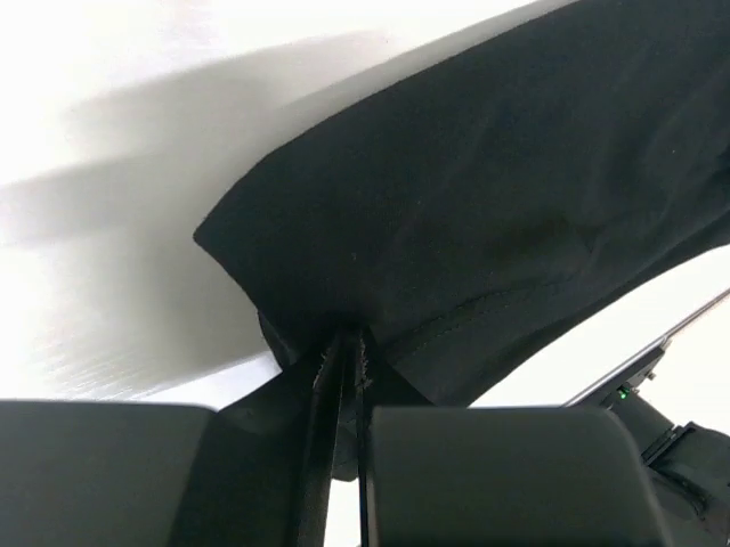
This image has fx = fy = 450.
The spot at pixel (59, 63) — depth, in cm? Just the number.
7.1
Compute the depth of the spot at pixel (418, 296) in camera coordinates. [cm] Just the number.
15.8
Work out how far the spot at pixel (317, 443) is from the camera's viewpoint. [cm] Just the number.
8.9
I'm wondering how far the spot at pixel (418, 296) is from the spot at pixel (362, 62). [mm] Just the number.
82
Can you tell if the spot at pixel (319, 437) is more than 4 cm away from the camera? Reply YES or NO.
YES
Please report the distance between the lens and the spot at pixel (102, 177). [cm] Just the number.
8.4
